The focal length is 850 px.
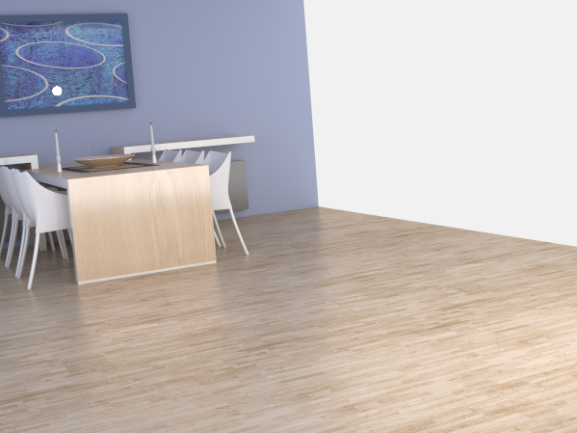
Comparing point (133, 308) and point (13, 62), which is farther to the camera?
point (13, 62)

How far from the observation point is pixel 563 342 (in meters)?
3.66

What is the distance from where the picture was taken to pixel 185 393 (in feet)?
11.2

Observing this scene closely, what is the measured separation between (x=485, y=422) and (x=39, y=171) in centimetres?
513

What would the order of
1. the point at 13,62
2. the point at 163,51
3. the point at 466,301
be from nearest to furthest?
1. the point at 466,301
2. the point at 13,62
3. the point at 163,51

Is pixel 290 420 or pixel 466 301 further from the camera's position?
pixel 466 301

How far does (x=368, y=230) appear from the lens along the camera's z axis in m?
7.29

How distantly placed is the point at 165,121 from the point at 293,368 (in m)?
5.22

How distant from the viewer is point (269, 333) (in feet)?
13.8

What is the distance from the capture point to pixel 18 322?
4.87 m

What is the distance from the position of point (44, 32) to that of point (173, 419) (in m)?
5.57

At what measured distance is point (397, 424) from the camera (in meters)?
2.90

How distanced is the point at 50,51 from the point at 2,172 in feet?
5.96

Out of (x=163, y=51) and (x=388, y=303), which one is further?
(x=163, y=51)

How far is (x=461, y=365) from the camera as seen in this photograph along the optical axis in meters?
3.48

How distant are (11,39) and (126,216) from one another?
107 inches

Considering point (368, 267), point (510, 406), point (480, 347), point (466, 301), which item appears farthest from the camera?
point (368, 267)

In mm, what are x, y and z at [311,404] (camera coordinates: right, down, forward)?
(86, 688, 3167)

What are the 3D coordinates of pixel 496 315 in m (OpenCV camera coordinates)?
(1.02, 0.49, 4.19)

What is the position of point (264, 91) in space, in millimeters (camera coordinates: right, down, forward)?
(-251, -1306, 8862)

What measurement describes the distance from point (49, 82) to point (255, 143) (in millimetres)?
2161

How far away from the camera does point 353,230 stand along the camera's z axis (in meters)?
7.31

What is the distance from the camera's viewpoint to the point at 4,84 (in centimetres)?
770
